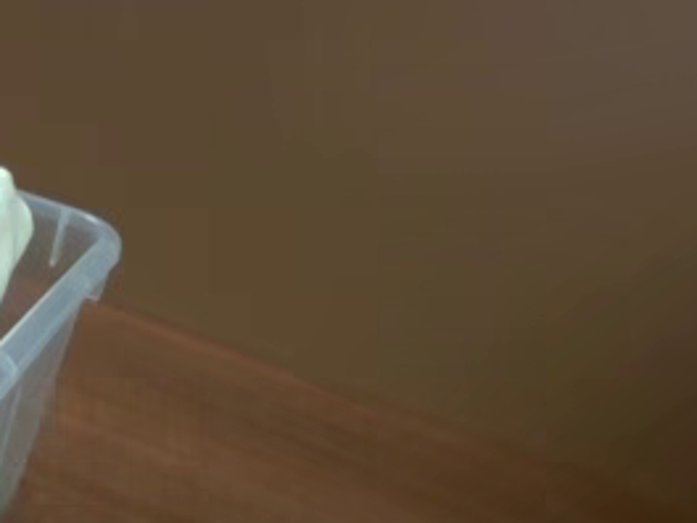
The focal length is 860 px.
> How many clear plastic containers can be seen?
There is one clear plastic container.
> Depth estimate for the plain brown wall near column 473, row 109, please.
22.5 inches
> Of the spot at pixel column 54, row 167 and the spot at pixel column 59, row 223, which has the smaller depth?
the spot at pixel column 59, row 223
> What's the range from the camera to the spot at pixel column 273, row 410?
22.1 inches
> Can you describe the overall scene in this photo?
A clear plastic container is partly visible at the left edge, with something pale showing at its top. It sits on a reddish-brown surface that looks like wood. The rest of the view is mostly a plain, dim brown background.
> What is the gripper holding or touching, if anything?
Nothing that can be seen
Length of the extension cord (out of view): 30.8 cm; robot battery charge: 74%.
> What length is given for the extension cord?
30.8 cm
